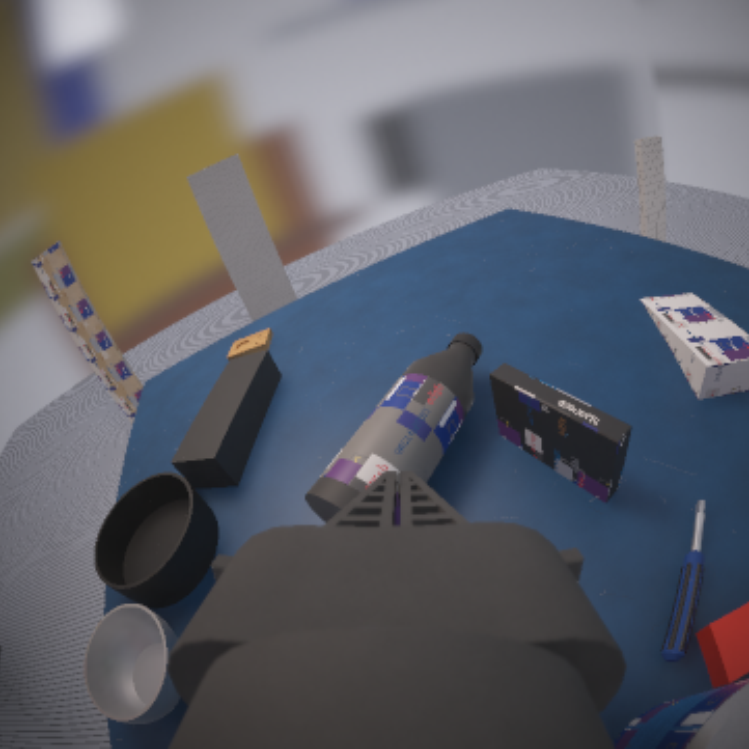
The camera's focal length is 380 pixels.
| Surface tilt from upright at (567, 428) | 1 degree |
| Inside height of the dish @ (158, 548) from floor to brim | 3.5 cm |
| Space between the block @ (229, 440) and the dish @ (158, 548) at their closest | 1.1 cm |
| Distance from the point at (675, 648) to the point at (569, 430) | 14.4 cm |
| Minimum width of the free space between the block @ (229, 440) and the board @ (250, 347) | 7.5 cm |
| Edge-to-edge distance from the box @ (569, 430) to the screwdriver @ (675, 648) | 5.6 cm |
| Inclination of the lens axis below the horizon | 34 degrees |
